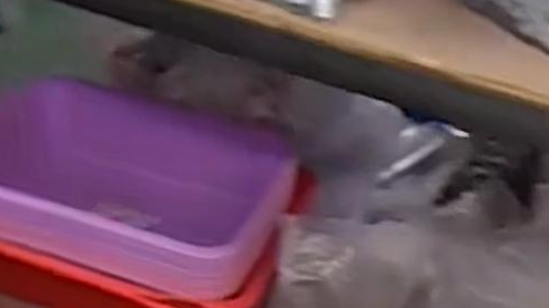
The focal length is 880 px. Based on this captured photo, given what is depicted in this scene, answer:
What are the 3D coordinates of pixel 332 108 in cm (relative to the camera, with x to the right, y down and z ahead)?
(5.9, -4.7, 90.4)

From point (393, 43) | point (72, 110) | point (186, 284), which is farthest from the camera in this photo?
point (72, 110)

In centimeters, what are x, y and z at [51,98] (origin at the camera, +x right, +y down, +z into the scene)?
(-22.4, -5.6, 89.8)

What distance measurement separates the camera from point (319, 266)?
28.63 inches

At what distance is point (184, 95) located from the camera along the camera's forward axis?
101.4 centimetres

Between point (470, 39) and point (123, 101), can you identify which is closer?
point (470, 39)

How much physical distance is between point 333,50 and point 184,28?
101 mm

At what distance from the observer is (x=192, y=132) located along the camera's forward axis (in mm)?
930

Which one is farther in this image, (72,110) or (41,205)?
(72,110)

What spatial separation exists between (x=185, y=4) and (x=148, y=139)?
35.9 centimetres

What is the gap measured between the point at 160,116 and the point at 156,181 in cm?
6.8

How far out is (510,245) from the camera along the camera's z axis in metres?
0.834

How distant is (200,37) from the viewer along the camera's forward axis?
0.587 metres

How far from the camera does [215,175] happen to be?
0.929 meters

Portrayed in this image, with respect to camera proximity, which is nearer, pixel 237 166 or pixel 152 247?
pixel 152 247

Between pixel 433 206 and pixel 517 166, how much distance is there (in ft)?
0.343

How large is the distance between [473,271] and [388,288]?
0.083m

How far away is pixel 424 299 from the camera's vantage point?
0.846m

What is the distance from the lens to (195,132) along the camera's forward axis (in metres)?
0.929

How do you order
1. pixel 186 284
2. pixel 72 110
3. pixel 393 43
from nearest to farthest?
pixel 393 43 < pixel 186 284 < pixel 72 110

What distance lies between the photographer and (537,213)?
85.6cm

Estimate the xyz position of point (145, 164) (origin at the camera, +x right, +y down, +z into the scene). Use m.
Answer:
(-0.131, 0.011, 0.911)

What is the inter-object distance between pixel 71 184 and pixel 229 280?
0.258 m
